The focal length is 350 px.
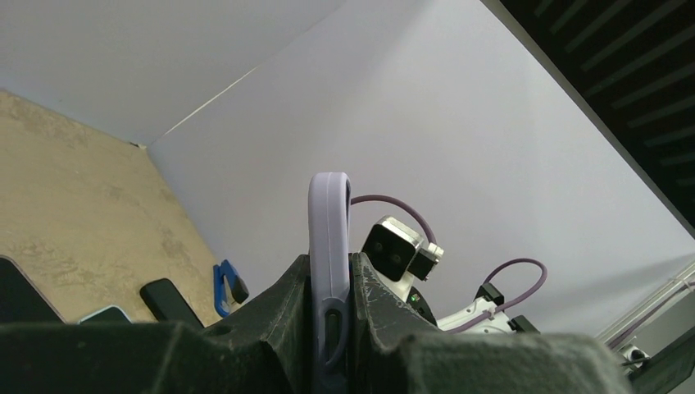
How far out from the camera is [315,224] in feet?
0.35

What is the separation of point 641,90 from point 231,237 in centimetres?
242.7

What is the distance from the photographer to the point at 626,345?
759mm

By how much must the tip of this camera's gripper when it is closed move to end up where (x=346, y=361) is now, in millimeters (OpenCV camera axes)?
(6, 20, -50)

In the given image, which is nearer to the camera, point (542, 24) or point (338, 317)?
point (338, 317)

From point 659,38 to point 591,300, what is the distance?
1793 millimetres

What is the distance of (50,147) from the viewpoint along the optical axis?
0.54m

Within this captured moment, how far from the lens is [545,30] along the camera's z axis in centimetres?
221.7

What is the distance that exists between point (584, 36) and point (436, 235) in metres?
2.06

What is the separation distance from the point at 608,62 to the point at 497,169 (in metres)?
1.88

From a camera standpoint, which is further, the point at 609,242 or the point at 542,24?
the point at 542,24

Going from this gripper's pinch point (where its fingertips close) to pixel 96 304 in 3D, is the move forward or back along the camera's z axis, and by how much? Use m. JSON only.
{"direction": "forward", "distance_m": 0.271}

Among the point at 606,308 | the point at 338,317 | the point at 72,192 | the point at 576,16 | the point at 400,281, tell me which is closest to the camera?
the point at 338,317

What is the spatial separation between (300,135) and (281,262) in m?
0.32

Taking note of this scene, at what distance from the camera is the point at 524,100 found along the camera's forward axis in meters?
0.85

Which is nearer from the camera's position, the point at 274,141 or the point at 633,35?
the point at 274,141

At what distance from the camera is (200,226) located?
0.86 meters

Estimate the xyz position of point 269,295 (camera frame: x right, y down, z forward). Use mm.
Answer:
(-23, 26, 96)

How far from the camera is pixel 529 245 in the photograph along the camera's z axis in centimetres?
81.5

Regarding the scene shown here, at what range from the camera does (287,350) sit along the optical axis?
0.252 ft

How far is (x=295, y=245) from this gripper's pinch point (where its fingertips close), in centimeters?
71.6

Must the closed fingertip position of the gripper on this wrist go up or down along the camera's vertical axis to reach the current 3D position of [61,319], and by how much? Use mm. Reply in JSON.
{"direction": "down", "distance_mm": 98}

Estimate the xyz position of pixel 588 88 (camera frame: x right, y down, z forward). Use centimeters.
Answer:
(153.8, -73.2, 227.7)

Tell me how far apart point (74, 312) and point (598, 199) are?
0.99 meters

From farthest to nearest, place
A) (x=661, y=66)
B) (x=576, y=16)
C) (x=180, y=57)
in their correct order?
1. (x=576, y=16)
2. (x=661, y=66)
3. (x=180, y=57)

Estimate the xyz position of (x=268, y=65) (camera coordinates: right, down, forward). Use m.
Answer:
(-0.218, -0.348, 0.906)

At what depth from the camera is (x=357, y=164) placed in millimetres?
861
